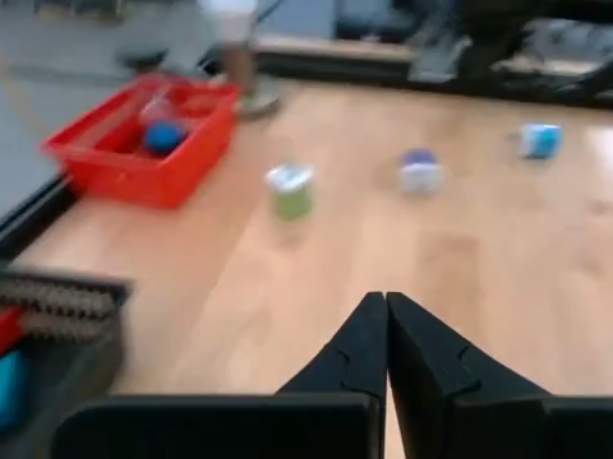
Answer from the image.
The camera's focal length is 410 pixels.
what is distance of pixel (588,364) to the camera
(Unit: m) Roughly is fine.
0.24 m.
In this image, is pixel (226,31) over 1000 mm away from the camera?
No.
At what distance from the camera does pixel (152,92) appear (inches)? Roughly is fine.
16 in.
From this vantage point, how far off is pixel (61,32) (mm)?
3394 mm.
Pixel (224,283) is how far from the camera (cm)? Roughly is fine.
30 cm.
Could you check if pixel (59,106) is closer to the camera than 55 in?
No.
